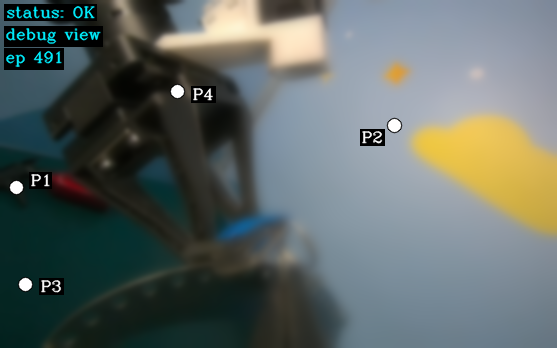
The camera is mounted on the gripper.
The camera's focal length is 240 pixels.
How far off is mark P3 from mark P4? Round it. 45cm or so.
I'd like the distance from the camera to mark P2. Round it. 55cm.
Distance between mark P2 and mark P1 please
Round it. The distance is about 77cm.
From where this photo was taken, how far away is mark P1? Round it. 46cm or so.
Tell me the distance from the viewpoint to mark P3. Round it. 38cm from the camera.
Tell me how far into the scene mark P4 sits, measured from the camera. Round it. About 12cm from the camera.
